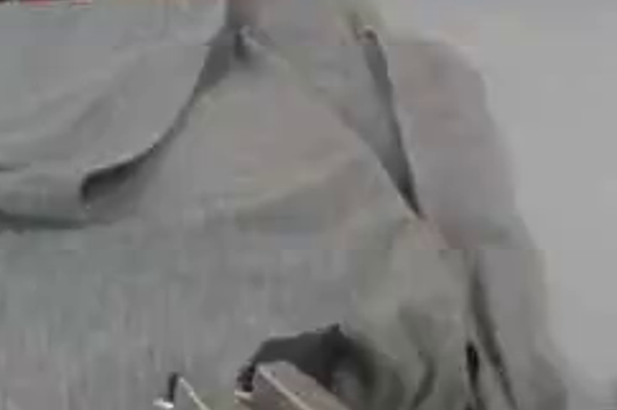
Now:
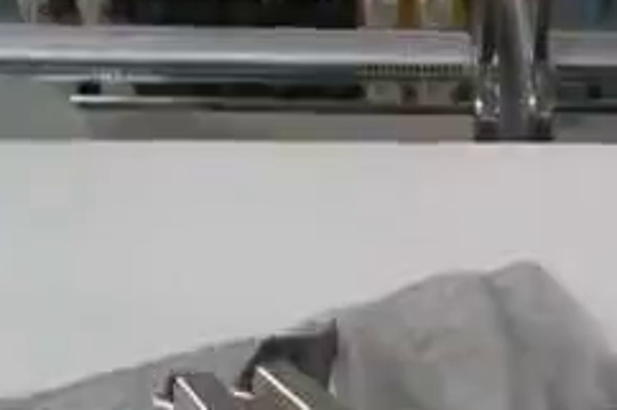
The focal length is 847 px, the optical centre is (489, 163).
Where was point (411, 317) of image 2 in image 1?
[73, 82]
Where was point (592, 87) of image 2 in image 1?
hidden
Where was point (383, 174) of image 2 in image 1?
[62, 21]
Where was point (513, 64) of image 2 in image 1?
hidden
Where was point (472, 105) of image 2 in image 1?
hidden
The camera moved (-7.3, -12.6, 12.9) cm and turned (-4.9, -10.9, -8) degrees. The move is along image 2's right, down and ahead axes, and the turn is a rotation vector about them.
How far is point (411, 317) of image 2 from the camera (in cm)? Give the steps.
Match in image 1: (73, 82)
Lens distortion: small
With the camera's turn undone = (73, 82) rotated by (4.9, 10.9, 8) degrees = (272, -27)
Shift in y = -27 - 317 = -344 px
Pixels from centre = -27 - 163 = -190 px
Depth = (focal length * move down - pixels from centre * move ahead) / shift = (847 * (-12.6) - (-190) * 12.9) / (-344) = (-10672.2 - (-2451)) / (-344) = -8221.2 / (-344) = 23.9 cm
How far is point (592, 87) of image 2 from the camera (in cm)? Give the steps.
Match in image 1: hidden, so can't triangulate
Depth: about 109.5 cm
